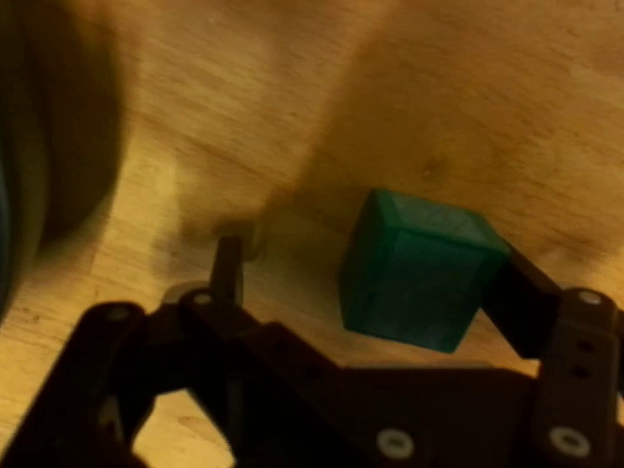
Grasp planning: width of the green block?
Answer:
42 mm
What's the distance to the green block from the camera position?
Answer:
130 mm
